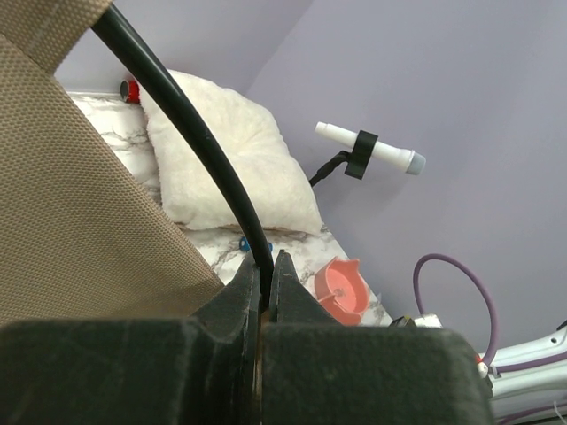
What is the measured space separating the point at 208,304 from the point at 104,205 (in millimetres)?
48

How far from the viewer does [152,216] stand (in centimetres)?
11.4

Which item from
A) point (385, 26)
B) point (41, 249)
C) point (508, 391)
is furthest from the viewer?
point (385, 26)

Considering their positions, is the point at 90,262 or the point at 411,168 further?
the point at 411,168

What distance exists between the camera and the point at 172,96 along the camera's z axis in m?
0.081

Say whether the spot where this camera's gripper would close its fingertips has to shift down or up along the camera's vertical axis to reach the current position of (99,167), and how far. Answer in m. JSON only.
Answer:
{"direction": "up", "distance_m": 0.033}

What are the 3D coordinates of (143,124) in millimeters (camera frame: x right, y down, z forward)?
(-282, -184, 687)

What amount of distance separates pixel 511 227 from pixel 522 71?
29.7 cm

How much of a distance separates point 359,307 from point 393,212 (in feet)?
0.792

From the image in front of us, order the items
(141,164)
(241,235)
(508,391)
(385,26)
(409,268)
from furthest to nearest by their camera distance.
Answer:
(409,268)
(385,26)
(241,235)
(141,164)
(508,391)

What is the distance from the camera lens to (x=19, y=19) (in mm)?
77

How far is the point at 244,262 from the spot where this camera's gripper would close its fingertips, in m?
0.024

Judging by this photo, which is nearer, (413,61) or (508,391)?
(508,391)

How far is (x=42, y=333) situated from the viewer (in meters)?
0.034

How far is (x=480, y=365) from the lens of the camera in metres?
0.401

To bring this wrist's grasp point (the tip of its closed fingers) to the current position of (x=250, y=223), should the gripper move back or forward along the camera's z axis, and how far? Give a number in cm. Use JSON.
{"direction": "back", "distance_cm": 4.0}

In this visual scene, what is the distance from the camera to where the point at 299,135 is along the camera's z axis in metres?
0.927

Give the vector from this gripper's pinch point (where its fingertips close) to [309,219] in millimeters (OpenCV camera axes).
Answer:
(55, -14, 565)

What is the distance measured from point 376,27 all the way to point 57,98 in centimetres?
80.8

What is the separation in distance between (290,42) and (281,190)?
458mm

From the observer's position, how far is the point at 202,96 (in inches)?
26.32

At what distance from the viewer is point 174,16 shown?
24.60 inches

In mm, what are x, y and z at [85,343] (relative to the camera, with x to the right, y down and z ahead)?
(-19, 12, 33)

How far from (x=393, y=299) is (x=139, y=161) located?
67.3 centimetres

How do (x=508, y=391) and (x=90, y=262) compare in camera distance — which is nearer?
(x=90, y=262)

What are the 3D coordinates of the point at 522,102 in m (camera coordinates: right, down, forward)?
(0.438, -0.212, 0.635)

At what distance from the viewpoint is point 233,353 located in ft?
0.172
